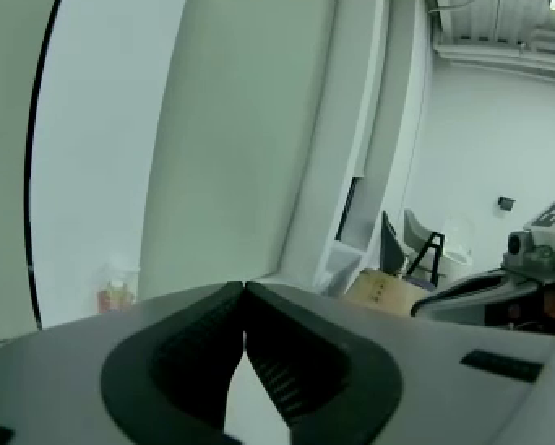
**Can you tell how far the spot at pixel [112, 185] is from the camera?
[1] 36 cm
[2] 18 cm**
1

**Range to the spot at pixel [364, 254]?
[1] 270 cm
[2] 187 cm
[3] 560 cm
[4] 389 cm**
2

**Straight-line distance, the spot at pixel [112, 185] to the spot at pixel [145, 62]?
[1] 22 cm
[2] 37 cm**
1

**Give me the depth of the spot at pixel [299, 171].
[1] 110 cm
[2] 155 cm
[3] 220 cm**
1

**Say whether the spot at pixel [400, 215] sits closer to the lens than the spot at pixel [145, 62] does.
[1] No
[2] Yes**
1

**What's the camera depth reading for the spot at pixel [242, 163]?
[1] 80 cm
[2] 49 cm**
1

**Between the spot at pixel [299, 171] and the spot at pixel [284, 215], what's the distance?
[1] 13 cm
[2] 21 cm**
2

